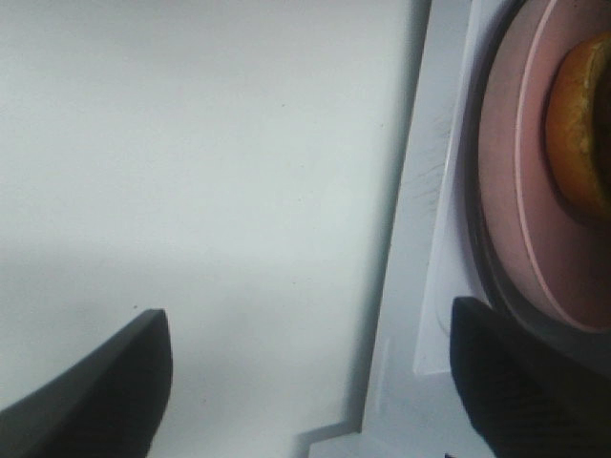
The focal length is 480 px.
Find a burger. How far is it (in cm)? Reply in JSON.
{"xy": [584, 124], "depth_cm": 25.4}
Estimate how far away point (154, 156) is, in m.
0.202
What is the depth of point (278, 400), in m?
0.254
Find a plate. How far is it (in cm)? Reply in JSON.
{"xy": [506, 191], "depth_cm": 22.4}
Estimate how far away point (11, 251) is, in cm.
17.5
